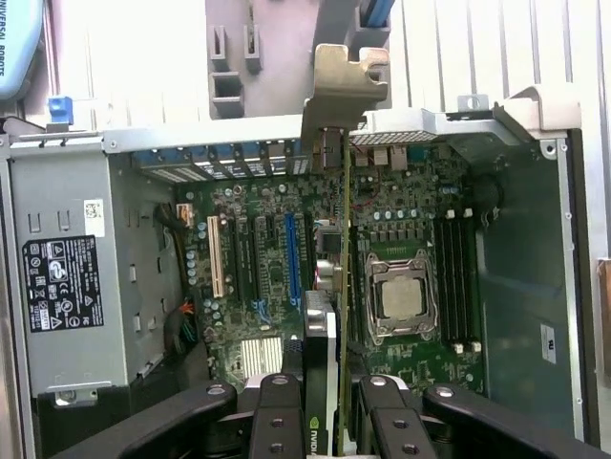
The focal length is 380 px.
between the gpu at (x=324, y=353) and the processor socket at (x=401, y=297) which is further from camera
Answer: The processor socket.
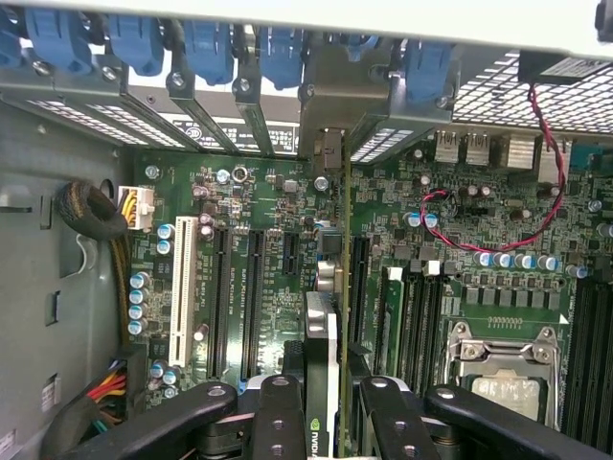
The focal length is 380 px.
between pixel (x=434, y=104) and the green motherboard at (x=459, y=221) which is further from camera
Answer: The green motherboard at (x=459, y=221).
